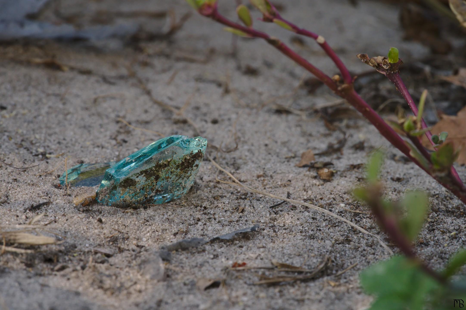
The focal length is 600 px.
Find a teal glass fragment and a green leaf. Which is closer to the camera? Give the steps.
Teal glass fragment: pixel (154, 172), depth ≈ 21.8 cm
Green leaf: pixel (413, 213), depth ≈ 15.7 cm
Comparison: 15.7 < 21.8
Answer: green leaf
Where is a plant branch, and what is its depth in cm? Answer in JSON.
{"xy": [270, 40], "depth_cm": 18.5}
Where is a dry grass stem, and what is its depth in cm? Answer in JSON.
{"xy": [299, 203], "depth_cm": 22.7}
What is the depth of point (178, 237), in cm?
20.7
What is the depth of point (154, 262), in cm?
19.4
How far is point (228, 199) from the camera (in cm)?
23.3
